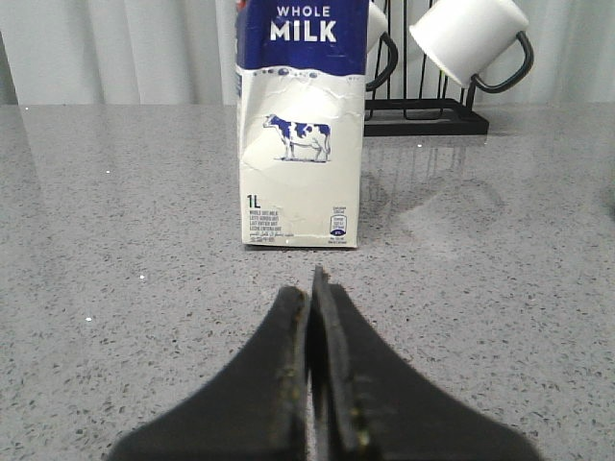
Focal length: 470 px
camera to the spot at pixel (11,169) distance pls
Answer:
about 44.2 centimeters
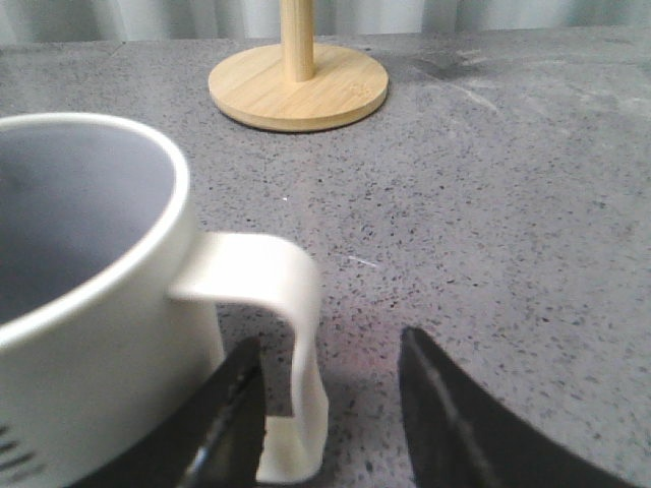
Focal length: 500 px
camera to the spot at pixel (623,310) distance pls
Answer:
about 18.9 centimeters
